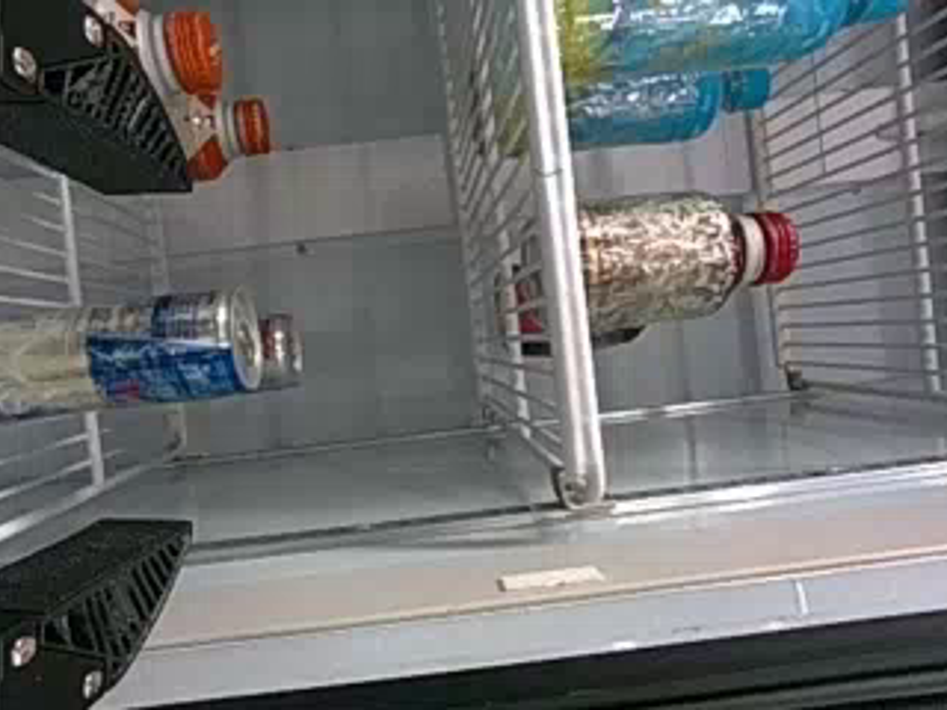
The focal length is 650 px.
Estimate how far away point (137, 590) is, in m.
0.144
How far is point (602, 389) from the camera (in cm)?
61.1
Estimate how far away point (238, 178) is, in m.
0.586
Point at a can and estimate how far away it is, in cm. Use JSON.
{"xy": [164, 350], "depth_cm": 29.9}
